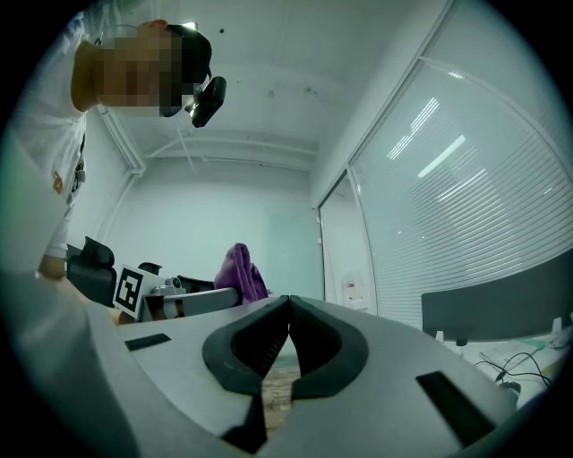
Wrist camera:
<question>how far away is the spot at [286, 192] from the spot at [354, 265]
[feet] Roughly is fine. Digits only.</question>
<answer>6</answer>
<question>how far away is the spot at [341, 108] from the spot at [235, 238]
[feet] Roughly is fine. Digits only.</question>
<answer>8</answer>
<question>how far away is the spot at [191, 156] from the spot at [210, 232]
[feet] Roughly is fine. Digits only.</question>
<answer>6</answer>
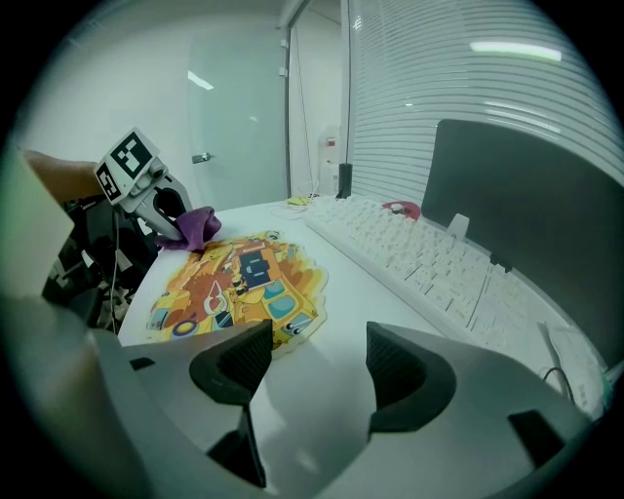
<question>how far away is the spot at [359, 157] from the spot at [406, 321]
[feet] Roughly is fine. Digits only.</question>
<answer>2</answer>
<question>how far away is the spot at [259, 124] from the spot at [409, 289]
[feet] Roughly is fine. Digits only.</question>
<answer>5</answer>
<question>how far away is the spot at [290, 186] from the spot at [337, 271]
[feet] Roughly is fine. Digits only.</question>
<answer>5</answer>
